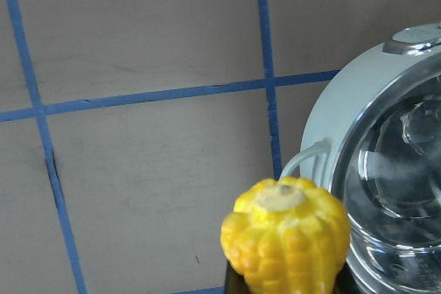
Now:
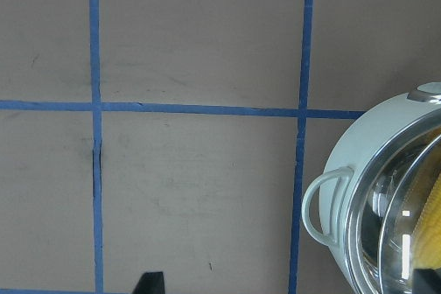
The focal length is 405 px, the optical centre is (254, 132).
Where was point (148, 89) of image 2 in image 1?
[92, 82]
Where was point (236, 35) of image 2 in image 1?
[181, 5]
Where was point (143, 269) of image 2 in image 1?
[126, 274]
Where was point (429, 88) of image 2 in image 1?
[406, 37]
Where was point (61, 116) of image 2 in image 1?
[2, 128]
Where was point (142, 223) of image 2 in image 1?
[116, 228]
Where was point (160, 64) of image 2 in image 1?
[100, 52]
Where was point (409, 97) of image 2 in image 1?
[384, 50]
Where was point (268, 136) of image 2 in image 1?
[236, 113]
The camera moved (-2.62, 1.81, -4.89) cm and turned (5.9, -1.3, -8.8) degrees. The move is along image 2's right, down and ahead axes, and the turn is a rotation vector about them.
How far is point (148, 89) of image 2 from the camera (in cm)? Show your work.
In image 1: (92, 82)
Lens distortion: small
With the camera's turn undone = (92, 82) rotated by (-5.9, 1.3, 8.8) degrees = (110, 101)
Parallax in x = 110 - 148 = -38 px
Pixels from centre = 110 - 254 = -144 px
Depth = (focal length * move right - pixels from centre * move ahead) / parallax = (405 * (-2.62) - (-144) * (-4.89)) / (-38) = (-1061.1 - 704.16) / (-38) = -1765.26 / (-38) = 46.5 cm
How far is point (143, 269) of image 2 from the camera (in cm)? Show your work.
In image 1: (126, 274)
Lens distortion: small
With the camera's turn undone = (126, 274) rotated by (-5.9, 1.3, 8.8) degrees = (107, 300)
Parallax in x = 107 - 143 = -36 px
Pixels from centre = 107 - 254 = -147 px
Depth = (focal length * move right - pixels from centre * move ahead) / parallax = (405 * (-2.62) - (-147) * (-4.89)) / (-36) = (-1061.1 - 718.83) / (-36) = -1779.93 / (-36) = 49.4 cm
